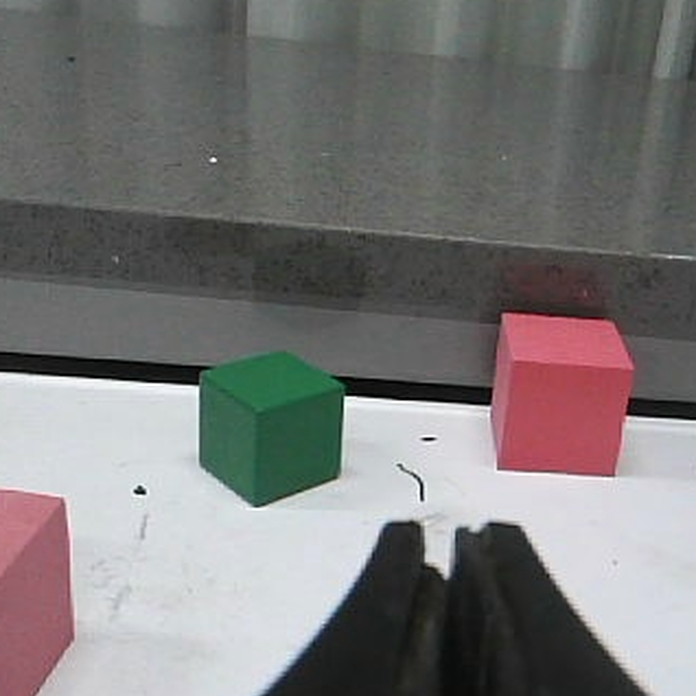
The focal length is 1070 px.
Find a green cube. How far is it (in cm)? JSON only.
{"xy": [270, 410], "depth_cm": 46.2}
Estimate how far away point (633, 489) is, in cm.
52.5
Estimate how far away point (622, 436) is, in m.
0.574
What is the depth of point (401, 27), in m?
1.151
